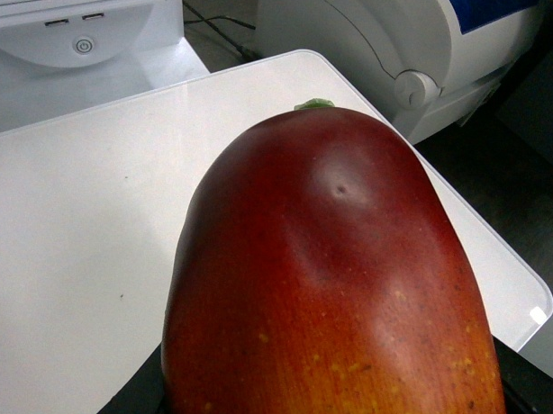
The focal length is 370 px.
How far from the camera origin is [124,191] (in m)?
0.241

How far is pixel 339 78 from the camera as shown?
11.75 inches

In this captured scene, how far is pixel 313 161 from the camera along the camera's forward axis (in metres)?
0.071

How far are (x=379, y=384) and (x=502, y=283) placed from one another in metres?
0.236

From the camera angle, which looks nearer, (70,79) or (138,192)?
(138,192)

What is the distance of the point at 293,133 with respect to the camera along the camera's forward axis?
0.077 m

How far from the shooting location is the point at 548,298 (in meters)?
0.232

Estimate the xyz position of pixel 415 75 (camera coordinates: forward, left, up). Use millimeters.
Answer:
(284, -109, 104)

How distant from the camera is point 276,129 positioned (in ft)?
0.261

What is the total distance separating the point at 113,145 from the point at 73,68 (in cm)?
10.2

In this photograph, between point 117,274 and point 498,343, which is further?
point 117,274

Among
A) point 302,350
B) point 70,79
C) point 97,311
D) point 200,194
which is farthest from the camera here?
point 70,79

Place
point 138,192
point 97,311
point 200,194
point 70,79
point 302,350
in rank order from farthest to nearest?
point 70,79, point 138,192, point 97,311, point 200,194, point 302,350

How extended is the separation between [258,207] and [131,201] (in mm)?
193

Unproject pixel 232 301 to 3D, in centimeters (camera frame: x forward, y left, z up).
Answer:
(6.3, 0.8, -1.7)

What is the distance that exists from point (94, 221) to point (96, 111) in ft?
0.287

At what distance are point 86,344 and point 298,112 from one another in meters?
0.179

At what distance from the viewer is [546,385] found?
6.4cm

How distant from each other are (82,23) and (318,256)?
0.301 meters

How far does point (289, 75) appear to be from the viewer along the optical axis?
12.37 inches

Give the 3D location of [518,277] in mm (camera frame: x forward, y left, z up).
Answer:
(251, -172, -50)

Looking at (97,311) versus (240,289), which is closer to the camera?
(240,289)

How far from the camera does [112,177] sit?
24.5 cm
